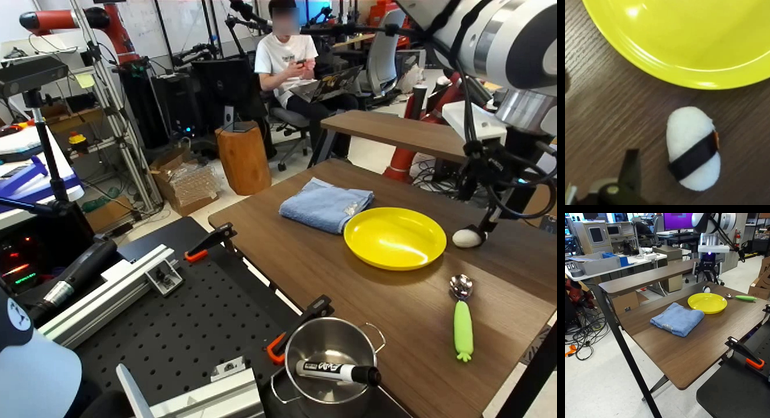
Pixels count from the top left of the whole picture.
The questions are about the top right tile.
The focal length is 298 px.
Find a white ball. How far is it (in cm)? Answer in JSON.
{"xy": [689, 129], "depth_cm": 18.7}
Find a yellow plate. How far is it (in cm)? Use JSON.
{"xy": [711, 77], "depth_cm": 20.1}
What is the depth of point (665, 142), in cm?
21.4
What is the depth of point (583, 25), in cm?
20.3
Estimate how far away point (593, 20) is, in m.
0.18
